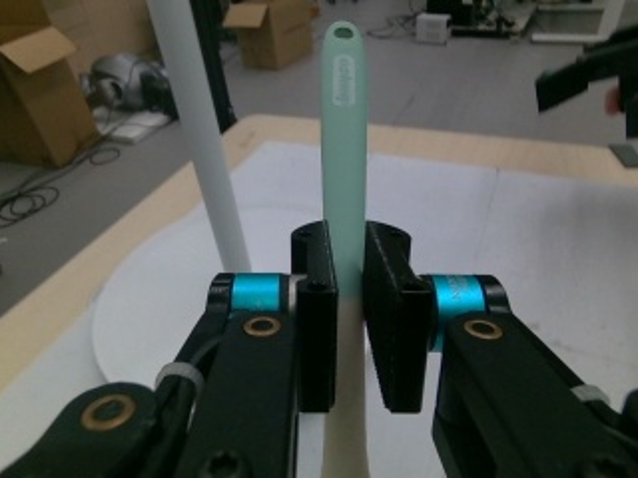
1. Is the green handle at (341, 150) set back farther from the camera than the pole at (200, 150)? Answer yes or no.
no
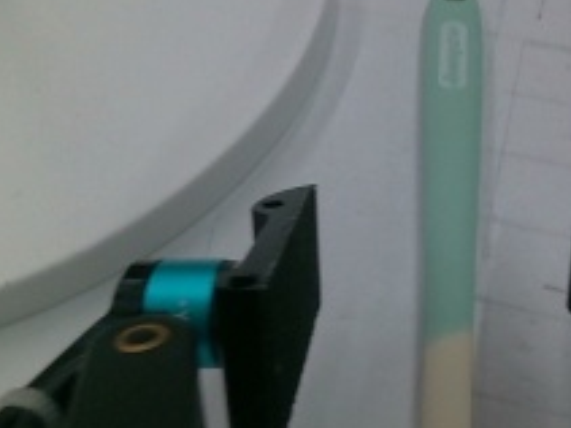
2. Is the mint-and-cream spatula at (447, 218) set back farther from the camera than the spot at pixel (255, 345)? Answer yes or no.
yes
